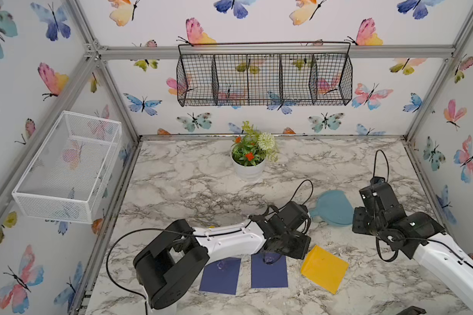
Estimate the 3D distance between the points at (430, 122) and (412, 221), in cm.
79.4
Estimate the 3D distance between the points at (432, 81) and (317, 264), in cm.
78.4
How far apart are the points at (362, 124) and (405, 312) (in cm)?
76.3
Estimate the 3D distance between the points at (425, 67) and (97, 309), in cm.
130.2
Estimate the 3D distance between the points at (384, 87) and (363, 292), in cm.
72.9
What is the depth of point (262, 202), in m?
1.037
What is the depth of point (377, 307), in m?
0.815
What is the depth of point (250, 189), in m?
1.070
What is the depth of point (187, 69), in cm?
98.0
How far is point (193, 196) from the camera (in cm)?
105.4
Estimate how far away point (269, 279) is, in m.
0.865
